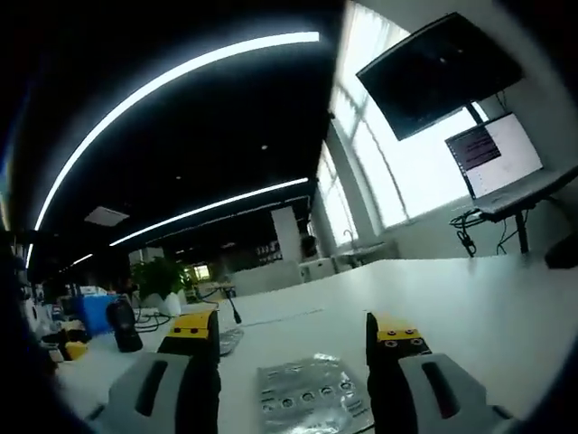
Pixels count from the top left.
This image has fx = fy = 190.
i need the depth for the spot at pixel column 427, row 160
104.2 cm
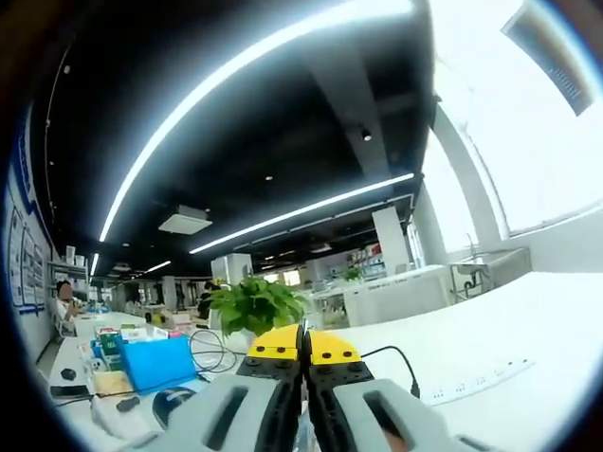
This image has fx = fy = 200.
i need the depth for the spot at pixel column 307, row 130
226.0 cm
